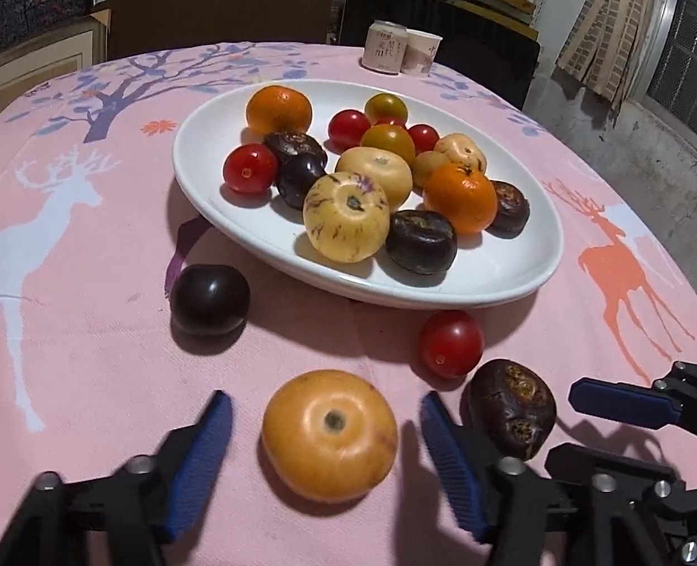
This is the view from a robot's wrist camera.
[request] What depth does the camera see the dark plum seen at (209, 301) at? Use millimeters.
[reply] Approximately 120 mm.
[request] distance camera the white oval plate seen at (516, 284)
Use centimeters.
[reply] Approximately 14.9 cm.
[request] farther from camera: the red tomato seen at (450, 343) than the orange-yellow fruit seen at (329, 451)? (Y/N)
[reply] Y.
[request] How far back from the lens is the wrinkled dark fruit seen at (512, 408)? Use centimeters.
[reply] Approximately 11.7 cm.
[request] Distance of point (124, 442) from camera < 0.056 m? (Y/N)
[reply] N.
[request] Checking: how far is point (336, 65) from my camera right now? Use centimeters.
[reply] Approximately 47.1 cm.
